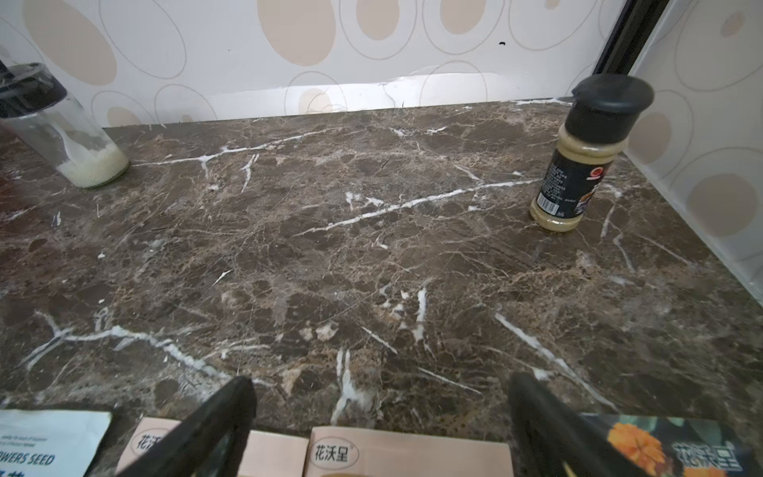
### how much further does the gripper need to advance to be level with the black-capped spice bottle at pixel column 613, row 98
About 4.5 in.

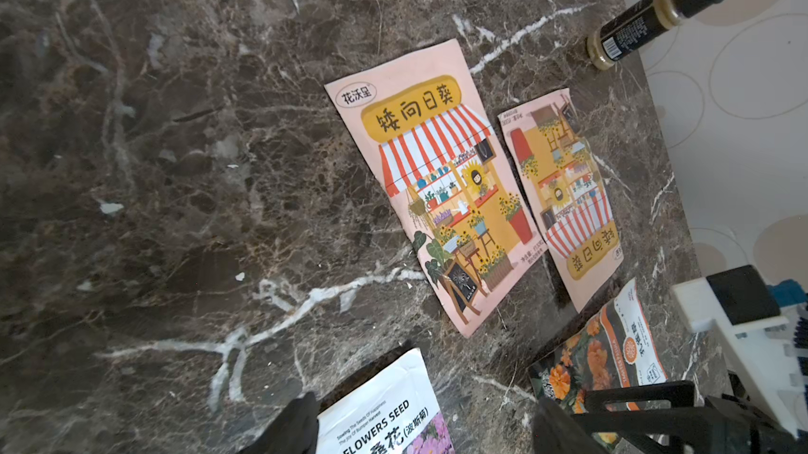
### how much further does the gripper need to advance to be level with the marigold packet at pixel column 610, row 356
About 6.4 in.

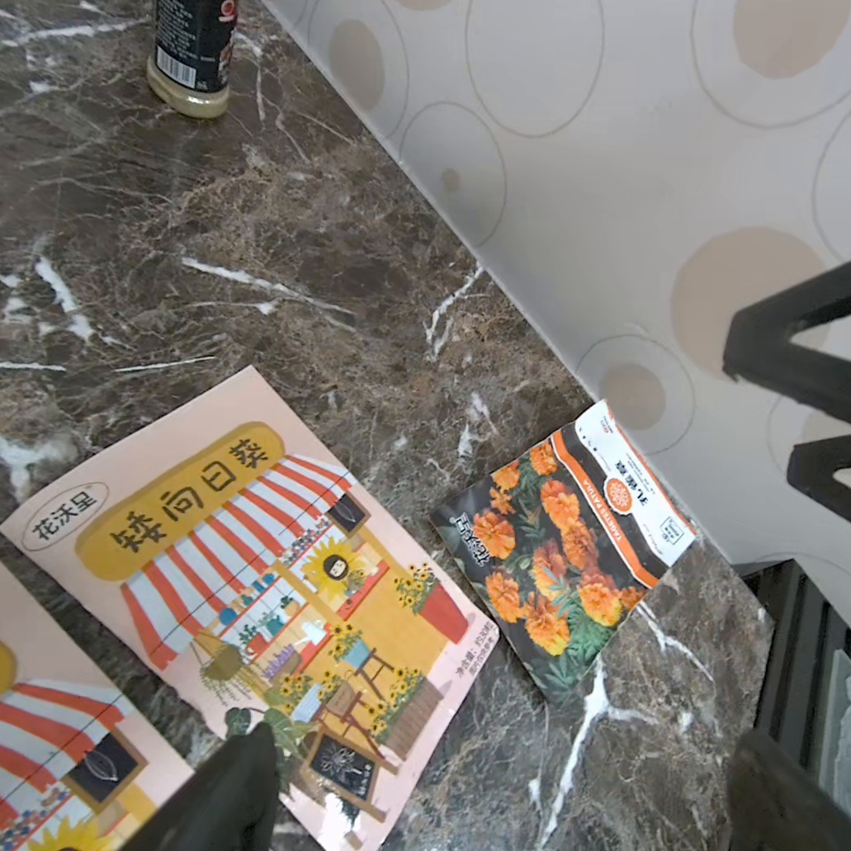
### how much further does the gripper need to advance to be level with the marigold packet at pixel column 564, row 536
About 8.3 in.

